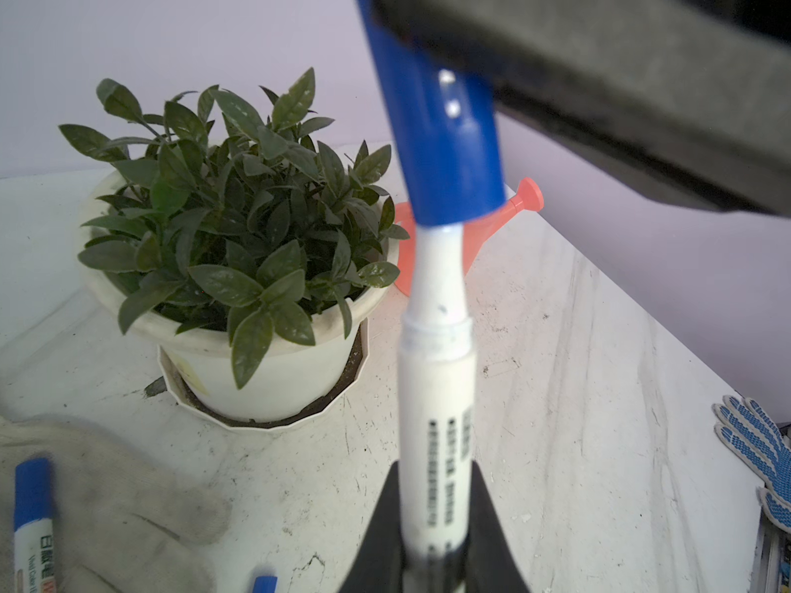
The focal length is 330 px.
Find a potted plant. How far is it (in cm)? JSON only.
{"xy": [239, 237], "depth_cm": 16.2}
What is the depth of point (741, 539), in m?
0.34
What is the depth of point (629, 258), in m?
0.58
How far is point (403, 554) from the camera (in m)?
0.07
